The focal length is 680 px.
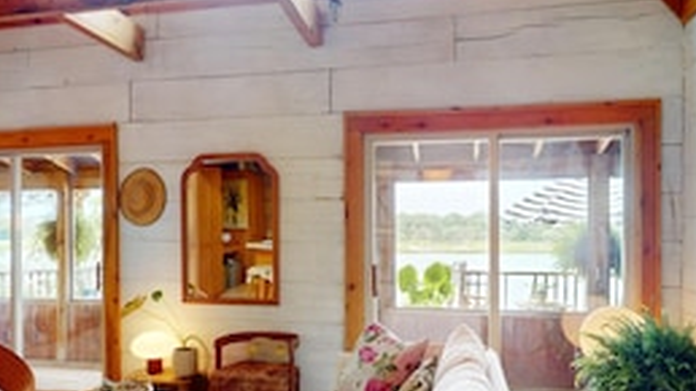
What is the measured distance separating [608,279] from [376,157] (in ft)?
5.82

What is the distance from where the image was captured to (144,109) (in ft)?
16.7

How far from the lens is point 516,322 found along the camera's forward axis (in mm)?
5092

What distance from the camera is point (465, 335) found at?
337cm

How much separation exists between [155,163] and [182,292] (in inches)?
38.4

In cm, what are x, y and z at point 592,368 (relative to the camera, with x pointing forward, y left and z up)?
(331, -120, -87)

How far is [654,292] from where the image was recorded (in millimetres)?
4311

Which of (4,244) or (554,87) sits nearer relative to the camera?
(554,87)

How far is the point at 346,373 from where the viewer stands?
3.56 m

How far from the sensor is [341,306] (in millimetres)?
4679

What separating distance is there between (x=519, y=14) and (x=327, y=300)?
7.42 feet

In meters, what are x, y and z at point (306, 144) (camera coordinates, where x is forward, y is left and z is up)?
(4.83, 0.30, 0.32)

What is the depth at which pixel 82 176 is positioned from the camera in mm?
5519

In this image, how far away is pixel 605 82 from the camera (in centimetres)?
454

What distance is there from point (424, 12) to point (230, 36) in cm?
136

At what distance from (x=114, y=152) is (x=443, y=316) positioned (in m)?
2.71

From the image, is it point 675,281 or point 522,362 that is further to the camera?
point 522,362

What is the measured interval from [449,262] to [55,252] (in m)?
3.33

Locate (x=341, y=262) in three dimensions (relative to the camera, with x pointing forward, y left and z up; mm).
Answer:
(4712, 56, -496)

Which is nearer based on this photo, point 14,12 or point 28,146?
point 14,12

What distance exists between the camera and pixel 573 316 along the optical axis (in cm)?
448
